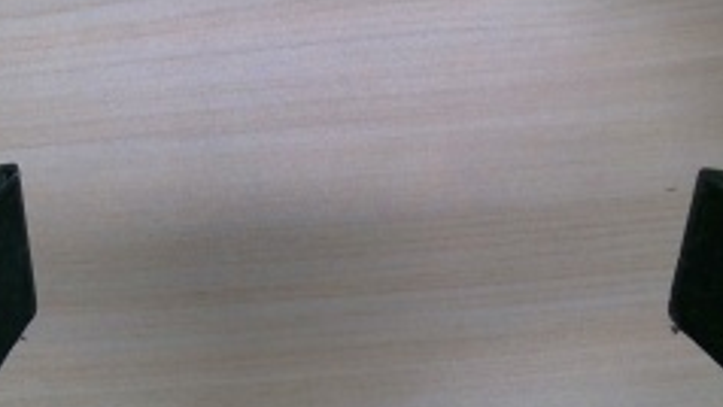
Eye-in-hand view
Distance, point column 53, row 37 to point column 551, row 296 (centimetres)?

13 centimetres.

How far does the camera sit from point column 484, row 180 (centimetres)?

16 centimetres.

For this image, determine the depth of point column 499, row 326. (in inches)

6 inches.

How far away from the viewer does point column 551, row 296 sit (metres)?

0.16 metres.

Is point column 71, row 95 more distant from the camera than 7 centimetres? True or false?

True.

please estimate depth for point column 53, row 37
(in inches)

6 inches.

